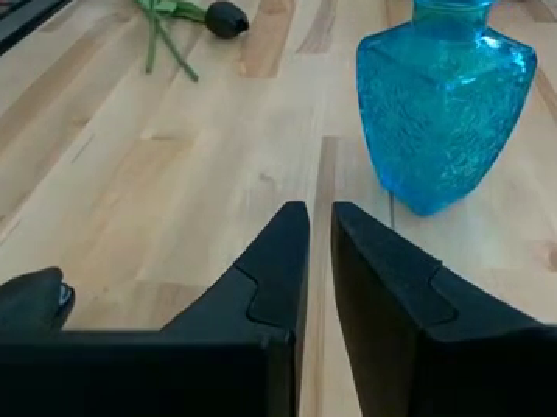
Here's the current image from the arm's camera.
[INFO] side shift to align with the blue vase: 6.2 centimeters right
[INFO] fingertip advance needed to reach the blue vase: 12.5 centimeters
